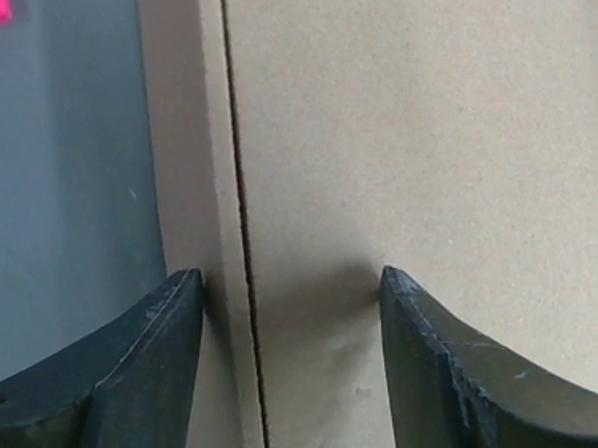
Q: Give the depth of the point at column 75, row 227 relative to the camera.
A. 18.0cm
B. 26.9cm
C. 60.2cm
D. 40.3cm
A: A. 18.0cm
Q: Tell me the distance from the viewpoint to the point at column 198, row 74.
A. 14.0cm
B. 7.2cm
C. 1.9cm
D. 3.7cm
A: A. 14.0cm
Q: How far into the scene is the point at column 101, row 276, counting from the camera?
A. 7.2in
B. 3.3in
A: A. 7.2in
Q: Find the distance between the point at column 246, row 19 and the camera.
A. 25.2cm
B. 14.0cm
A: B. 14.0cm
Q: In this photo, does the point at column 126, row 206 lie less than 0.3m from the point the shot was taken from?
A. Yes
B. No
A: A. Yes
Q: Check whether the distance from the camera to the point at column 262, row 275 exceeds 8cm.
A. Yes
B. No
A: A. Yes
